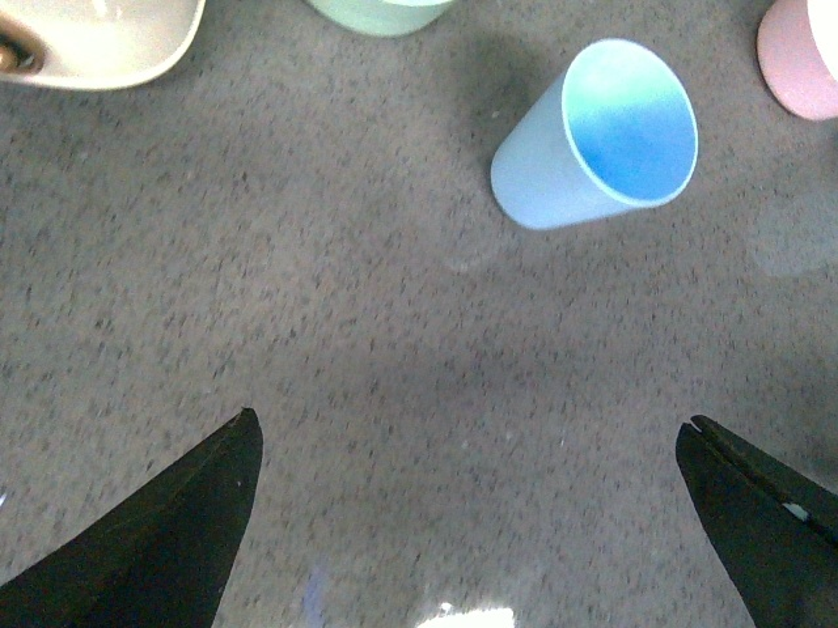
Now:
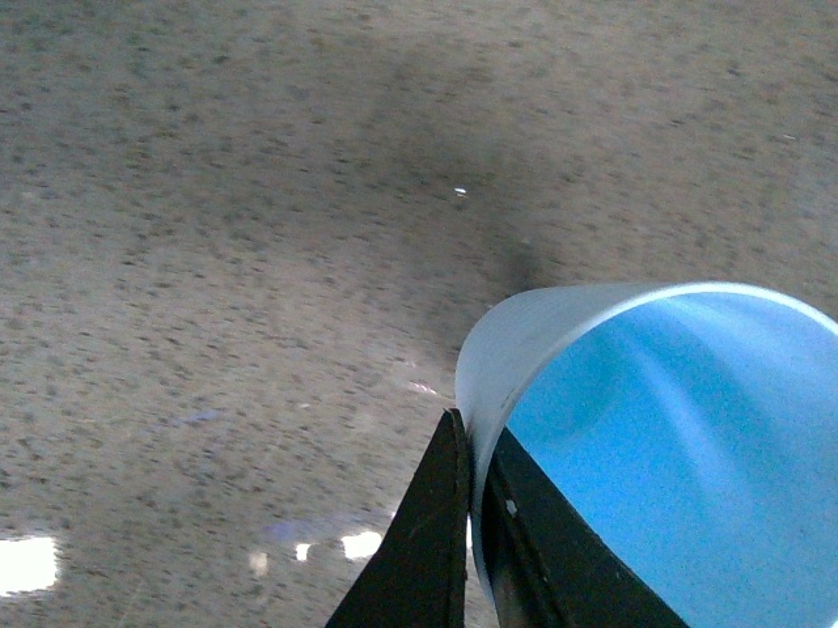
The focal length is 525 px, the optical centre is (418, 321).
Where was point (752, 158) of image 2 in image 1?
[744, 196]
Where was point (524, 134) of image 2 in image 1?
hidden
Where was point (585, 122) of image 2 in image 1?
hidden
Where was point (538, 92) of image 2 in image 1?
hidden
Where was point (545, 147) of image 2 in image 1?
hidden
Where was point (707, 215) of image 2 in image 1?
[727, 224]
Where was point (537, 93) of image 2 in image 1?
hidden
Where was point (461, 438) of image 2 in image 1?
on the gripper
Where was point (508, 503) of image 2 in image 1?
on the gripper
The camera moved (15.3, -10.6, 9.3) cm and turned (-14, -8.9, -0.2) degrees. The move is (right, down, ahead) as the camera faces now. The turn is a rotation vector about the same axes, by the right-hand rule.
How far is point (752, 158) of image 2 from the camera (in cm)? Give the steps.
Match in image 1: (744, 196)
Lens distortion: small
Corrected for the turn = (744, 196) rotated by (14, 8.9, 0.2) degrees = (915, 23)
Disparity in x = 915 - 752 = 163 px
Pixels from centre = 915 - 418 = 497 px
Depth = (focal length * move right - pixels from centre * move ahead) / disparity = (525 * 15.3 - 497 * 9.3) / 163 = (8032.5 - 4622.1) / 163 = 3410.4 / 163 = 20.9 cm
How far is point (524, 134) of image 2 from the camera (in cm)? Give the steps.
Match in image 1: hidden, so can't triangulate
Estimated depth ≈ 18.7 cm
